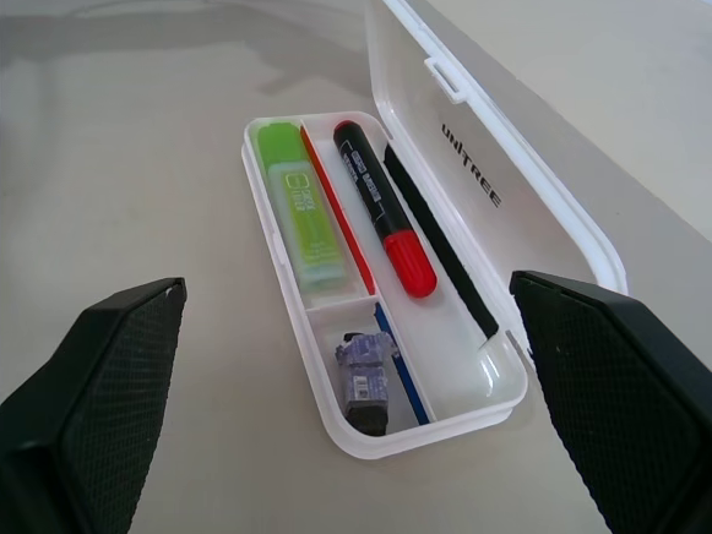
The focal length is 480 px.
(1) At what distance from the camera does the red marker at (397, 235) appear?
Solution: about 25.0 centimeters
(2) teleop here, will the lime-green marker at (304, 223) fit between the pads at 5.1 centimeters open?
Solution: yes
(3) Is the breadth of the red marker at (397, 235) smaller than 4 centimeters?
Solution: yes
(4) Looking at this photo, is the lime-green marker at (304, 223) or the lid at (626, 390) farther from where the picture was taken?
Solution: the lime-green marker
